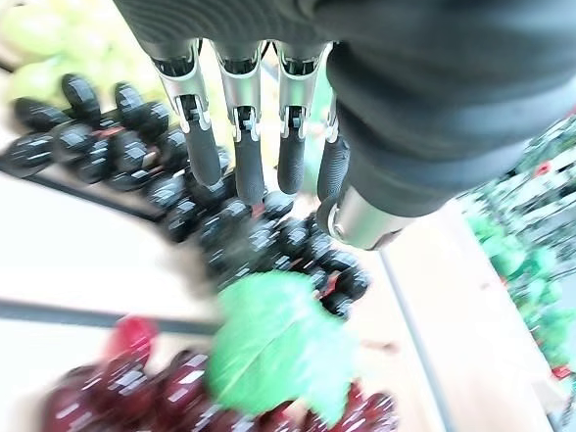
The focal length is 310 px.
1. How far away from the viewer does the spot at pixel 67,389 sit in cm? Tell me briefly.
That's 12.3 centimetres.
2. Report the depth value at the spot at pixel 101,181. (in cm) Tell me briefly.
19.9 centimetres or so.
3. Judge whether the spot at pixel 388,138 lies more than 10 centimetres away from the camera.
no
4. What is the true 3D distance from the spot at pixel 101,181 to the spot at pixel 388,138 in cm? Tell me briefly.
Roughly 19.7 centimetres.
5. Need depth of the spot at pixel 8,146 from the camera. (in cm) Tell me briefly.
16.4 centimetres or so.
6. In this picture, how far from the camera is the spot at pixel 16,31 in cm? Tell me briefly.
Its depth is about 19.1 centimetres.
7. Out of the spot at pixel 58,411 and the spot at pixel 320,346, which one is the farther away? Tell me briefly.
The spot at pixel 320,346 is deeper.
